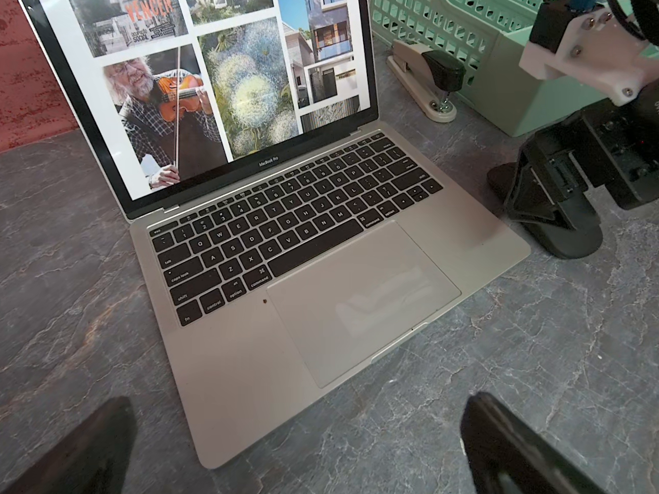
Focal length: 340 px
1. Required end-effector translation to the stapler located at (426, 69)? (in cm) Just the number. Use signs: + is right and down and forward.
16.0, -4.7, 40.2
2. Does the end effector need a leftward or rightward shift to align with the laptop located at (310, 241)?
right
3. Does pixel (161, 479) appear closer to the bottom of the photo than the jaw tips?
yes
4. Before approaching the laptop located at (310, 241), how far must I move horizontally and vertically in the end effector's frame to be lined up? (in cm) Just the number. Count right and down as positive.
1.1, 7.3
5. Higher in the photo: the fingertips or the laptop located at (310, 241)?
the laptop located at (310, 241)
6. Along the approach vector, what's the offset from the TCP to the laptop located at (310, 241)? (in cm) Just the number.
20.8
